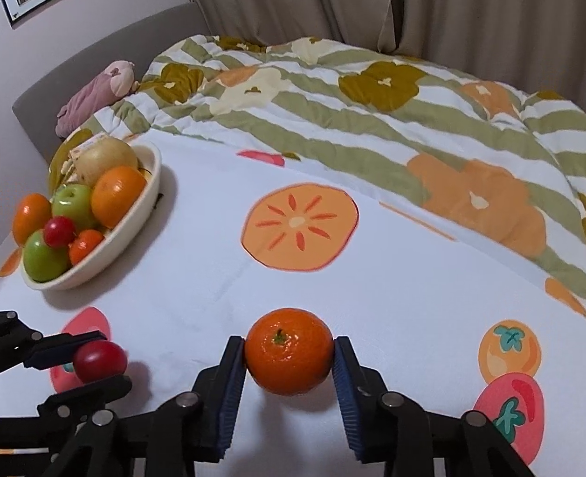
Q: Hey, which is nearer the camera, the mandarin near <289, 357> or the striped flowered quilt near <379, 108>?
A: The mandarin
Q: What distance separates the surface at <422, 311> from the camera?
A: 15.1 cm
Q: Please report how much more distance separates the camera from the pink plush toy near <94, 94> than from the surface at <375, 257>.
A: 62.3 cm
